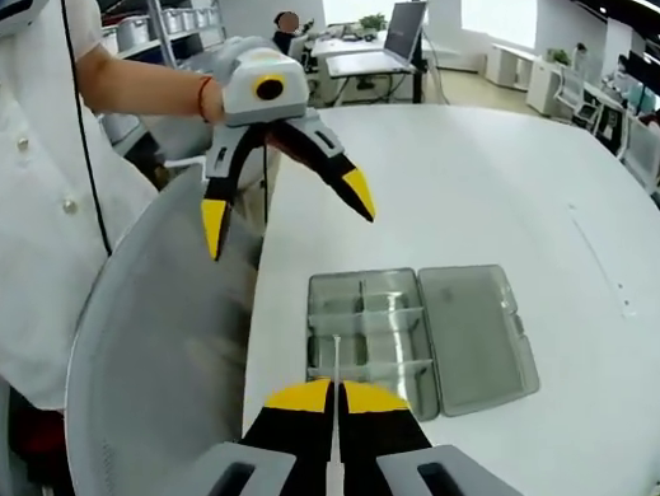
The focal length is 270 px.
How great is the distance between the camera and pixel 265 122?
0.230 metres

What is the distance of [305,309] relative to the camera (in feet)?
1.027

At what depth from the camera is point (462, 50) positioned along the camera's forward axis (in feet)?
10.817

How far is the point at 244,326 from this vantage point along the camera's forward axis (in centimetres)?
33.1

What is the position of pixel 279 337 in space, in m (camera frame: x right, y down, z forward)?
(-0.059, 0.102, 0.292)

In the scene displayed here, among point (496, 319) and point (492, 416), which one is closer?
point (492, 416)

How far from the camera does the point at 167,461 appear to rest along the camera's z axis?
0.493 feet

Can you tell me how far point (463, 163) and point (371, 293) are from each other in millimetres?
359

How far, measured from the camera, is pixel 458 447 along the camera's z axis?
18.7cm

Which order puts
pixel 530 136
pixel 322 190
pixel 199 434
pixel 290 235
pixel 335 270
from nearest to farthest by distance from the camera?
pixel 199 434, pixel 335 270, pixel 290 235, pixel 322 190, pixel 530 136

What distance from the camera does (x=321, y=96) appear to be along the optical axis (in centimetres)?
279.6

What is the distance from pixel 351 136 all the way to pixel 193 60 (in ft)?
8.390

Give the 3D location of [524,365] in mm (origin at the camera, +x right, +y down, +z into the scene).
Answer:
(201, 119, 205)

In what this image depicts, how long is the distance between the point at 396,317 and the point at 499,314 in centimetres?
12.2

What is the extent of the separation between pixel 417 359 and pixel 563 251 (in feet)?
1.037

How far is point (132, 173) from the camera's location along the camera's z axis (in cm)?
26.7

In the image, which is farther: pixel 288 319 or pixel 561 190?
pixel 561 190

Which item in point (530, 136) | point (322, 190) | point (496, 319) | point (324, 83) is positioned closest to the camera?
point (496, 319)

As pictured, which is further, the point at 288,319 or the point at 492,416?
the point at 288,319

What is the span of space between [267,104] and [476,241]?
12.63 inches

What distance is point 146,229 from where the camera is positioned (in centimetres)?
25.1

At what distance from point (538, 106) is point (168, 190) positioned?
3.997 metres

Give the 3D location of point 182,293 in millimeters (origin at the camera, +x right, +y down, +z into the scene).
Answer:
(-172, 50, 277)
